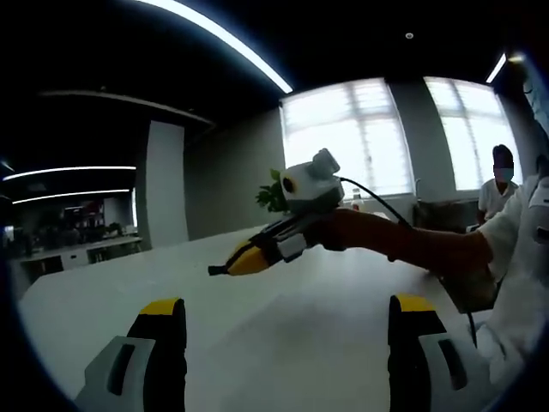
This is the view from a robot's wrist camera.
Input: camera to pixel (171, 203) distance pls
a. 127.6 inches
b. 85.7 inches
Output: b. 85.7 inches
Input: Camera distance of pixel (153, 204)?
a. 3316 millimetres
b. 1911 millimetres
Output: b. 1911 millimetres
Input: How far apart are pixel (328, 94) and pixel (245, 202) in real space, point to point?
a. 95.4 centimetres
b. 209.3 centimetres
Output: b. 209.3 centimetres
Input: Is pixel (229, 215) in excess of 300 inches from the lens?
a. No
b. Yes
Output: a. No
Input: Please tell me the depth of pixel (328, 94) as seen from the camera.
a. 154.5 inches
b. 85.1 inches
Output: b. 85.1 inches
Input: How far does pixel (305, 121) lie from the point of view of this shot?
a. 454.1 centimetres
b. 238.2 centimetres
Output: b. 238.2 centimetres
